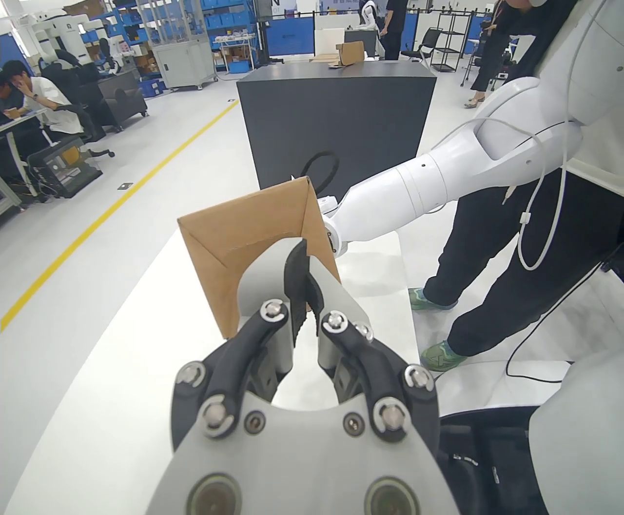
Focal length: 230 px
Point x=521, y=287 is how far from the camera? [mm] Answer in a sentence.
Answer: As far as I can tell, point x=521, y=287 is 572 mm from the camera.
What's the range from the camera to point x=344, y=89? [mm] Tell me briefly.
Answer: The z-distance from the camera to point x=344, y=89 is 819 mm.
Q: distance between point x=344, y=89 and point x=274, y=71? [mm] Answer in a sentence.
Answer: The vector from point x=344, y=89 to point x=274, y=71 has a length of 338 mm.
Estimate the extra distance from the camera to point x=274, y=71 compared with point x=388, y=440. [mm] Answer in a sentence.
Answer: The offset in depth of point x=274, y=71 relative to point x=388, y=440 is 875 mm.
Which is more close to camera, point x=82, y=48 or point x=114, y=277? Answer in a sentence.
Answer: Measured from the camera, the closer of point x=82, y=48 and point x=114, y=277 is point x=114, y=277.
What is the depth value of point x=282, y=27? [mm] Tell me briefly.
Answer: Point x=282, y=27 has a depth from the camera of 5337 mm.
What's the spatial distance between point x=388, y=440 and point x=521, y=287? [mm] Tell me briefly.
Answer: From point x=388, y=440 to point x=521, y=287 it is 743 mm.
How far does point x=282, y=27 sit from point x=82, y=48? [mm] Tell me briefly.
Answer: The Euclidean distance from point x=82, y=48 to point x=282, y=27 measures 4506 mm.
